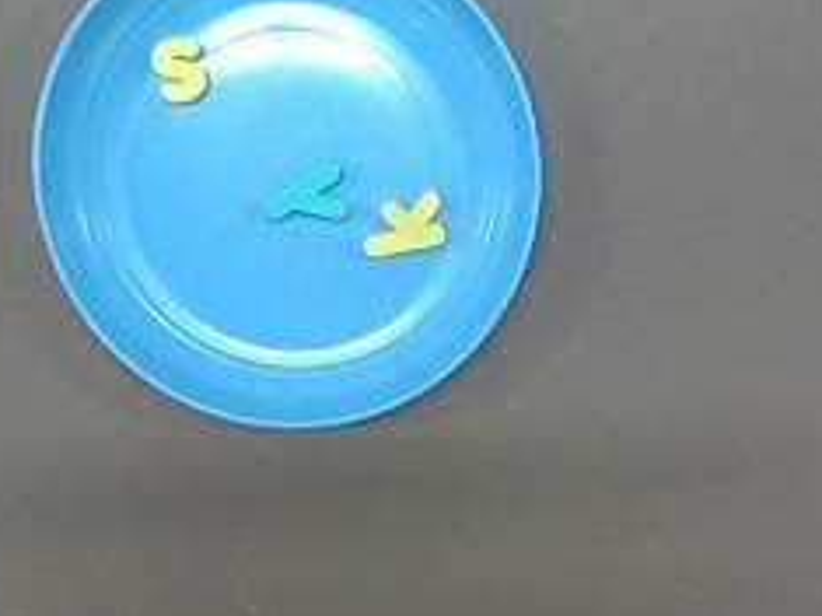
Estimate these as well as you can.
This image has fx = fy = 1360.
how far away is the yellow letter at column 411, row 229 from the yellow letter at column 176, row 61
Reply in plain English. Roughly 0.112 metres in a straight line.
